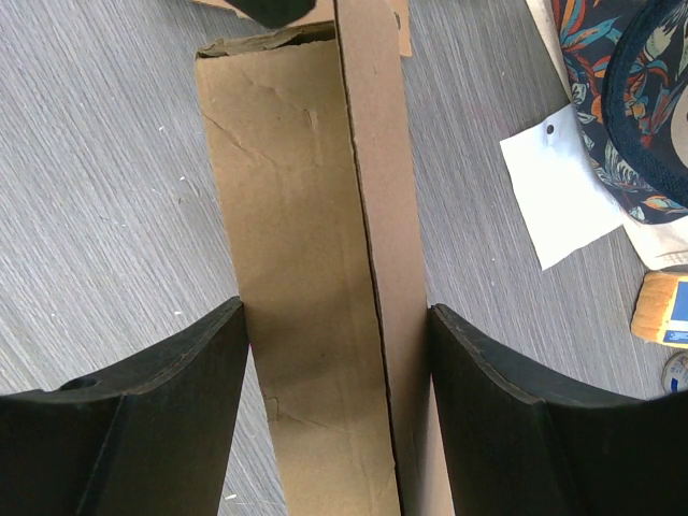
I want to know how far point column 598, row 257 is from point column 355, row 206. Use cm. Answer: Around 36.8 centimeters.
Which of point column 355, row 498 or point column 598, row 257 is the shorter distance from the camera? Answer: Point column 355, row 498.
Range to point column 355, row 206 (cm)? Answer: Around 11.6 centimeters.
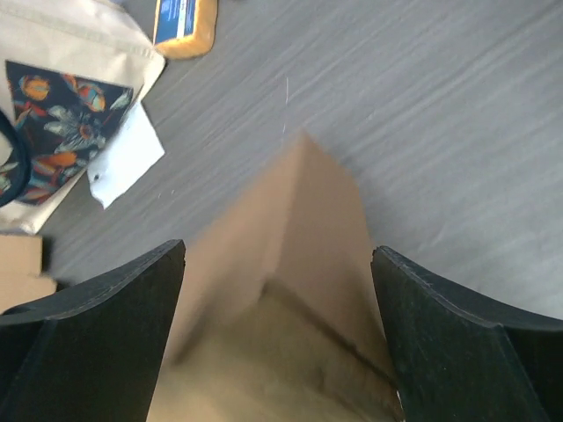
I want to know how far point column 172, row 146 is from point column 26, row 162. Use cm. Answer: Around 14.9 centimeters.
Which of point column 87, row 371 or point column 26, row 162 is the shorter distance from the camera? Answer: Point column 87, row 371.
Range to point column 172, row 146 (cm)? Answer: Around 41.9 centimeters.
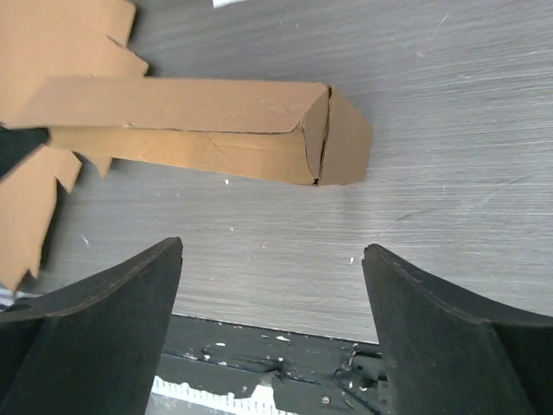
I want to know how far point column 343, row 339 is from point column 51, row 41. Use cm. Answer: Around 62.6 centimeters.
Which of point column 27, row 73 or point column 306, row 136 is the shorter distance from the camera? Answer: Point column 306, row 136.
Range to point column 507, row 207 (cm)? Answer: Around 33.2 centimeters.
